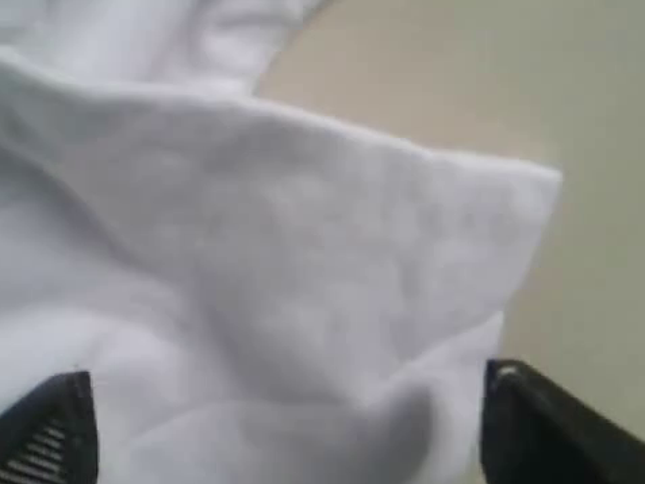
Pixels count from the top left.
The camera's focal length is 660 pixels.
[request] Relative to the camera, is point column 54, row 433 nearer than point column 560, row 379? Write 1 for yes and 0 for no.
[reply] 1
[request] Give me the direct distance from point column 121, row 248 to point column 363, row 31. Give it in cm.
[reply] 6.6
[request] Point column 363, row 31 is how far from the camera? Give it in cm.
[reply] 12.4
